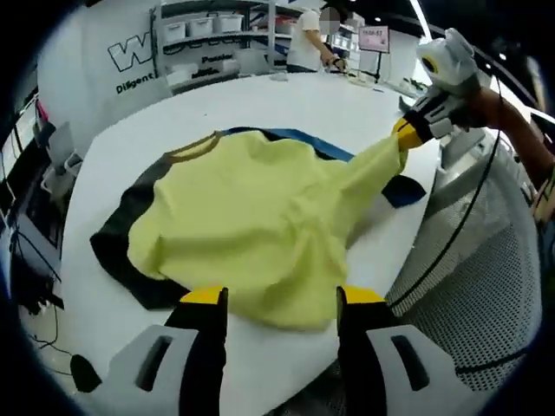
At what distance from the camera does the spot at pixel <293, 77> appear?
(A) 289.3 cm
(B) 171.1 cm
(C) 101.2 cm
(C) 101.2 cm
At what distance from the camera does the spot at pixel <189, 206> appear?
(A) 22.4 cm
(B) 32.7 cm
(C) 47.7 cm
(D) 69.6 cm
(A) 22.4 cm
At what distance from the camera does the spot at pixel <200, 177> appear?
(A) 26.8 cm
(B) 43.1 cm
(A) 26.8 cm
At what distance from the camera does the spot at pixel <365, 296> appear?
(A) 8.5 cm
(B) 16.4 cm
(A) 8.5 cm
